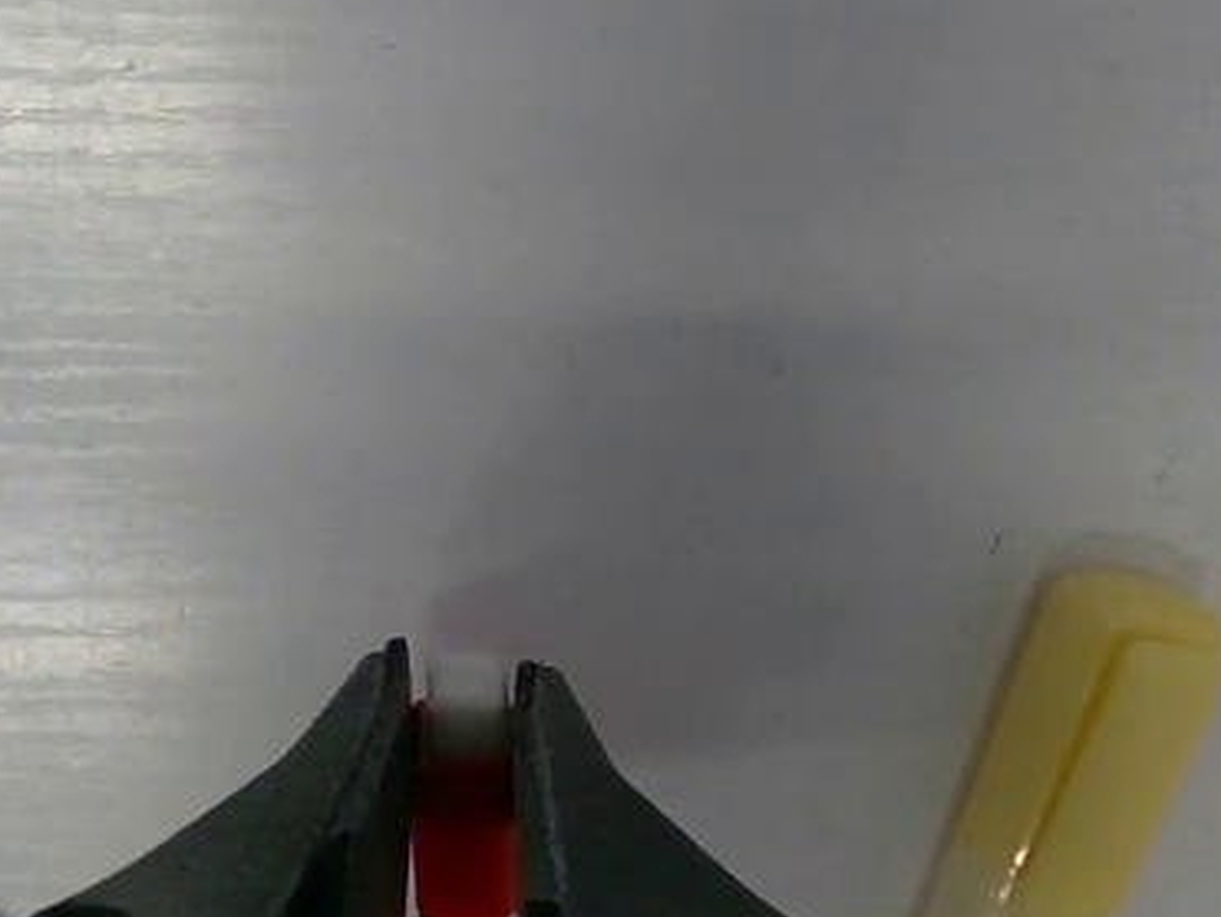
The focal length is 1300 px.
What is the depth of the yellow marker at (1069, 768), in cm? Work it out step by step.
Real size ≈ 2.4 cm
Edges: (989, 738), (1165, 805)
Size in the image = sqrt((1165 - 989)^2 + (805 - 738)^2) = 188 px
Depth = focal length * real size / size in the image = 1300 * 2.4 / 188 = 16.6 cm
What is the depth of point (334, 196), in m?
0.146
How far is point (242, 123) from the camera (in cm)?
14.3
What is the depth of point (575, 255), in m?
0.151
